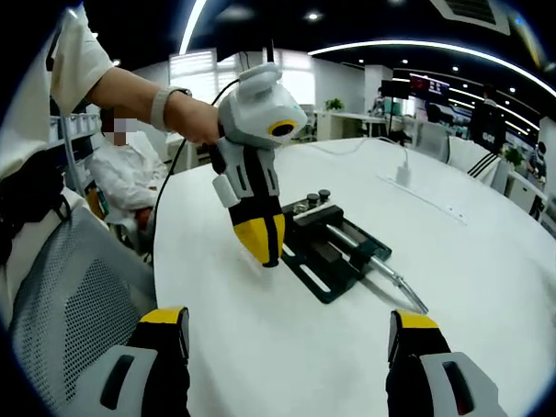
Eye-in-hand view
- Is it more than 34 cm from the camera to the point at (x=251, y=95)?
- Nope.
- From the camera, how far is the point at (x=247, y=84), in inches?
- 5.7 in.
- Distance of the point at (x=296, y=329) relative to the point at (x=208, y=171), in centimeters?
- 56.5 cm.
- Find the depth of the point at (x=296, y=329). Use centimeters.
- 17.0 cm.
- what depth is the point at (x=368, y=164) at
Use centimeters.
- 59.9 cm.
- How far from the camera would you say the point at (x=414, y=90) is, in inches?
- 71.0 in.
